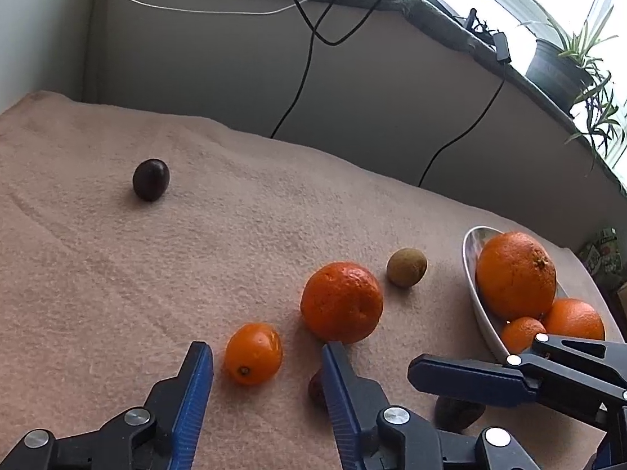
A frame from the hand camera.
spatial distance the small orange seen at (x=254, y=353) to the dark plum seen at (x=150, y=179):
5 inches
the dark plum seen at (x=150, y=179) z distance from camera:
7 inches
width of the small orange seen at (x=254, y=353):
1 inch
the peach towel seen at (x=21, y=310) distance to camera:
5 inches
